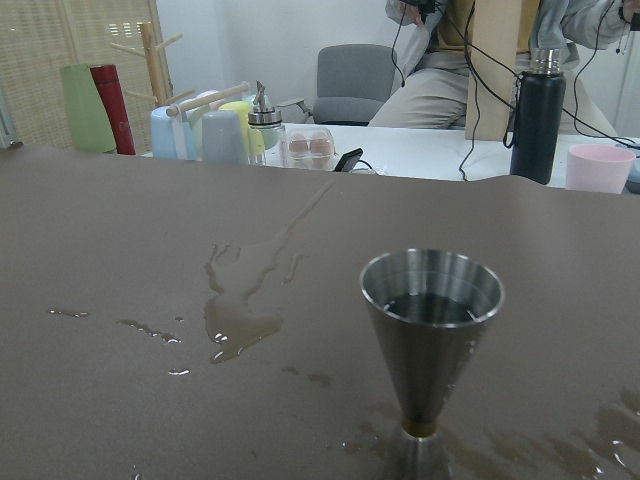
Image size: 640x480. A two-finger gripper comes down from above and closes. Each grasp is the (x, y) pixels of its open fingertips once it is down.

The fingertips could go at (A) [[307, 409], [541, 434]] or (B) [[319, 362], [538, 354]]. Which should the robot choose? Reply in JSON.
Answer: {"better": "B", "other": "slips"}

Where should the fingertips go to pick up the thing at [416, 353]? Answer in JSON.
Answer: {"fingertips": [[330, 340], [528, 364]]}

